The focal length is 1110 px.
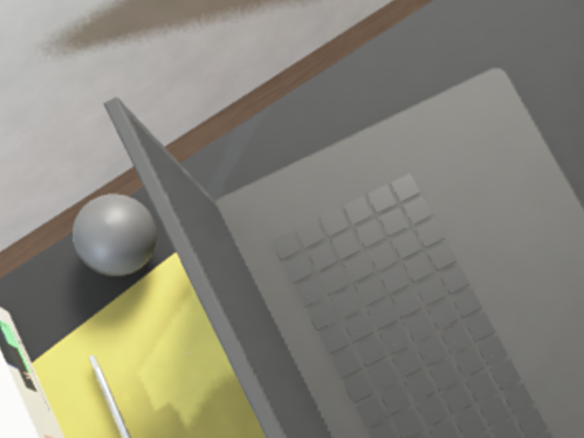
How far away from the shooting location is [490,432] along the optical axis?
0.747m

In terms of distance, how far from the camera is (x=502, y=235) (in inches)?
30.91

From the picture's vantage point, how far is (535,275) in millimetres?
775

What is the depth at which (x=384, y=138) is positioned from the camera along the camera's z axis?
812mm

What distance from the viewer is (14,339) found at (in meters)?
0.782
